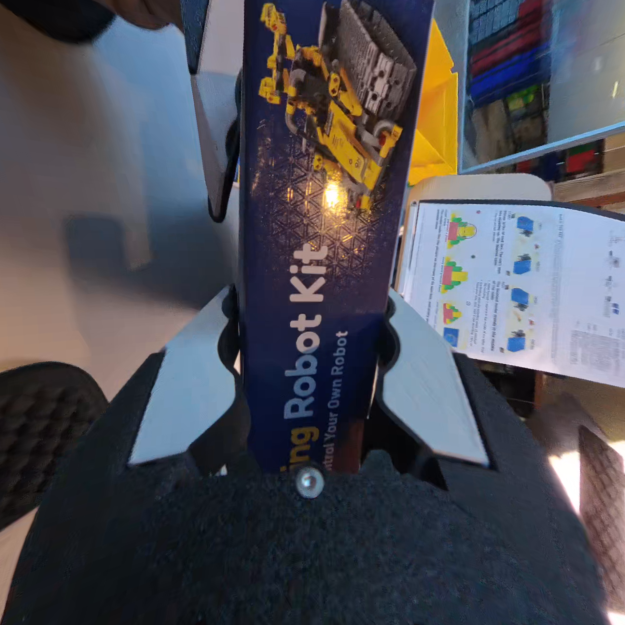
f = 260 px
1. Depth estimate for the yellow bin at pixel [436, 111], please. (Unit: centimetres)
59.9 centimetres.
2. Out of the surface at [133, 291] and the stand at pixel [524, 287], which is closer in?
The surface at [133, 291].
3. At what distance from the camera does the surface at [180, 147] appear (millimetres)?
347 millimetres.
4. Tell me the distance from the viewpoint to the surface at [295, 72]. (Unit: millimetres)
77 millimetres.
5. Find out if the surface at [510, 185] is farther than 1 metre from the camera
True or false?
False.
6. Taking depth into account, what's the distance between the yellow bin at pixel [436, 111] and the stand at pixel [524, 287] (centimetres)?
45.4 centimetres.
